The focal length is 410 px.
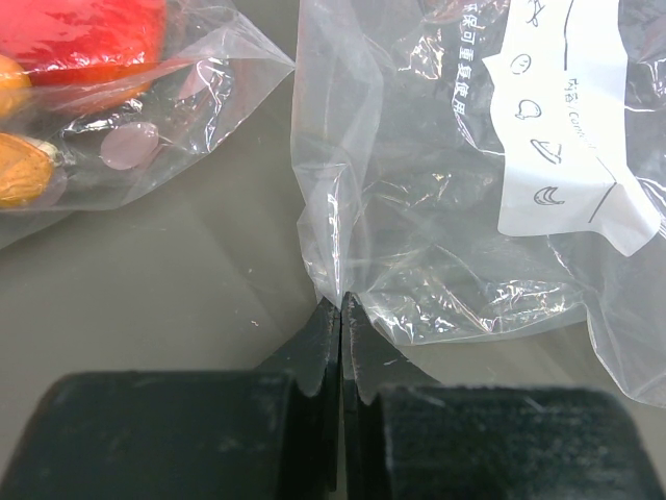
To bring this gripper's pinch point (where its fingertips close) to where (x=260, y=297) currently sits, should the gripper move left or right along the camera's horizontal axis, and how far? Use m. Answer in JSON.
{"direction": "left", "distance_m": 0.030}

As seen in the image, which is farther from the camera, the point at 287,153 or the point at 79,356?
the point at 287,153

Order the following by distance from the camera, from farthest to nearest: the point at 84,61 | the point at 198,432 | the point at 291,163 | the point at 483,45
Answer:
the point at 291,163 → the point at 483,45 → the point at 84,61 → the point at 198,432

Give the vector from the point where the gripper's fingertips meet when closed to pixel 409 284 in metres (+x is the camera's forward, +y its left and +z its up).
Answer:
(0.006, -0.026, 0.006)

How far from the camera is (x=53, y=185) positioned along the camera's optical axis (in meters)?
0.12

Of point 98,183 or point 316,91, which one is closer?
point 98,183

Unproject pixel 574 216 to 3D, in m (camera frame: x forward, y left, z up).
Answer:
(0.146, -0.086, 0.012)

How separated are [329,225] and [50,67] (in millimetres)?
102

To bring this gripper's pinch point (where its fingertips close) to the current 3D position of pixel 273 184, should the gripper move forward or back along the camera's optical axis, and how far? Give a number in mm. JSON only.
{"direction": "forward", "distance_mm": 25}

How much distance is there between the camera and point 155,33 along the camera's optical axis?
0.14m

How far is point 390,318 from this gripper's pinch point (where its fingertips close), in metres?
0.02

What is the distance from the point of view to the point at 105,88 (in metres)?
0.13

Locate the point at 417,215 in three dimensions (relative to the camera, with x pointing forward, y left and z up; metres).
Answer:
(0.159, -0.031, 0.014)

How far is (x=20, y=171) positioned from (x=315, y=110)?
9.7cm

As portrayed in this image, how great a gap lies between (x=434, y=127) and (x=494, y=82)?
0.03 metres

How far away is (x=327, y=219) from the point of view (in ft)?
0.47

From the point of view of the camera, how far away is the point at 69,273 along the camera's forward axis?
14.6 centimetres

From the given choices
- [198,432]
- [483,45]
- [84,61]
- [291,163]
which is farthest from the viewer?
[291,163]

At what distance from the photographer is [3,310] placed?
13.7cm

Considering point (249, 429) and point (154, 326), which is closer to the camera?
point (249, 429)

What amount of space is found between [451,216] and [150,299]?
117 millimetres

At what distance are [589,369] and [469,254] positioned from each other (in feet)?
0.22

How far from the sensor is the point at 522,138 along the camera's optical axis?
14.4 centimetres

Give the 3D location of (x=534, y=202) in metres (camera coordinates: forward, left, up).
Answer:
(0.146, -0.071, 0.017)

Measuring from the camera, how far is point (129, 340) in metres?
0.14

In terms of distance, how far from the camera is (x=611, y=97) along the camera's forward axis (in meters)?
0.14

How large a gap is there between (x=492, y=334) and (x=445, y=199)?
0.183 feet
